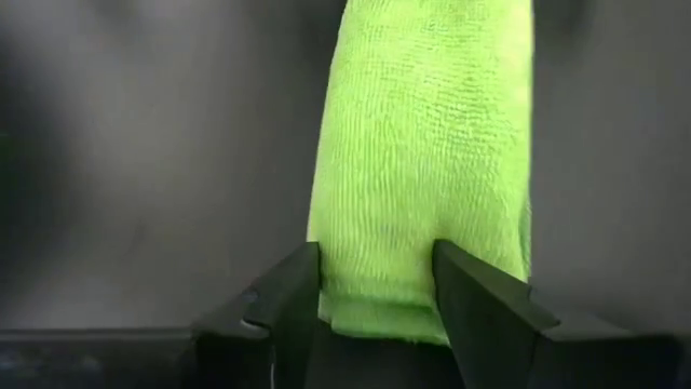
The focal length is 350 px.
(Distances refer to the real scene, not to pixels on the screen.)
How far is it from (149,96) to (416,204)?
132 millimetres

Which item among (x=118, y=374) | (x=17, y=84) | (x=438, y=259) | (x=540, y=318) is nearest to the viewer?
(x=118, y=374)

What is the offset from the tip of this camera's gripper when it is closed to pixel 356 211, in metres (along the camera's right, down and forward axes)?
(-0.007, -0.014, 0.002)

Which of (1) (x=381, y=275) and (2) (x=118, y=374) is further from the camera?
(1) (x=381, y=275)

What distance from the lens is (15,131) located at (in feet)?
0.576

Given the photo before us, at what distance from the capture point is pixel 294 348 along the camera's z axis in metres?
0.073

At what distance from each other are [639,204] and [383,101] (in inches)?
3.30

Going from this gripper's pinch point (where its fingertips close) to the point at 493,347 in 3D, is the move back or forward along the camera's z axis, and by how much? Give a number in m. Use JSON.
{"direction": "back", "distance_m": 0.037}

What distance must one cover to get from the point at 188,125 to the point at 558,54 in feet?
0.481

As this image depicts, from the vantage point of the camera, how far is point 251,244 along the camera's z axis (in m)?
0.132

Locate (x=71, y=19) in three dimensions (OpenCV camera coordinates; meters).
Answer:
(-0.145, -0.093, 0.183)

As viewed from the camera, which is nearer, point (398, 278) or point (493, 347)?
point (493, 347)

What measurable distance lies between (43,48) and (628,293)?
0.910 ft

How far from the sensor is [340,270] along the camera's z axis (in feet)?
0.359

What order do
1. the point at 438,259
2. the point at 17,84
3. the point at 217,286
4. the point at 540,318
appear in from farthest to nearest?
the point at 17,84
the point at 217,286
the point at 438,259
the point at 540,318

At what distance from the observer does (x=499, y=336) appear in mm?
69

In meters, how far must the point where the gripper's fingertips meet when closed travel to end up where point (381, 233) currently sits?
0.007

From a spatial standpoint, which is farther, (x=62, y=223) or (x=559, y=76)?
(x=62, y=223)

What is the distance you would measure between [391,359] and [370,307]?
2.0 centimetres

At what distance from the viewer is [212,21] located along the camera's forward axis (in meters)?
0.161

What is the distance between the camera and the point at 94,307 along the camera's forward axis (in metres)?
0.143

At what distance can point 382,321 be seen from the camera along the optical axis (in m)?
0.113

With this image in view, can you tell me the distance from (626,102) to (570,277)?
2.35 inches

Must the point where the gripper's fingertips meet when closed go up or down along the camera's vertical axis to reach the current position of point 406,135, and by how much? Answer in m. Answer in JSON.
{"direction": "up", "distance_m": 0.038}

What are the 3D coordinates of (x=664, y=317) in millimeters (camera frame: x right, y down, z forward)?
(89, 34, 97)

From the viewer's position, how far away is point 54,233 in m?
0.157

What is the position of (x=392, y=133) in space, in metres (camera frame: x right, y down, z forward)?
(0.015, -0.020, 0.113)
